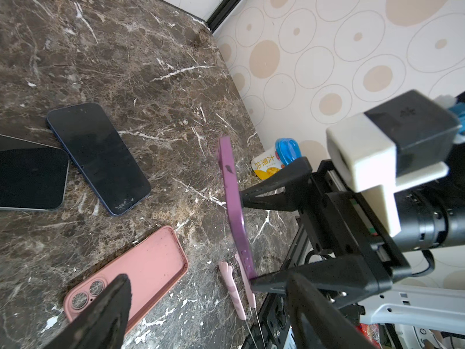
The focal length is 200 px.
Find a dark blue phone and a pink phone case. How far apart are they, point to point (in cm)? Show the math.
Dark blue phone: at (80, 125), depth ≈ 25.6 cm
Pink phone case: at (154, 263), depth ≈ 27.4 cm
Difference in the image plane ≈ 19.9 cm
Depth difference = 27.4 - 25.6 = 1.8 cm
Straight-line distance = √(difference in the image plane² + depth difference²) = √(19.9² + 1.8²) = 20.0 cm
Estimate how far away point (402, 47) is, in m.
0.457
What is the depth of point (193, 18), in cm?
58.8
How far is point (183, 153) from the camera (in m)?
0.380
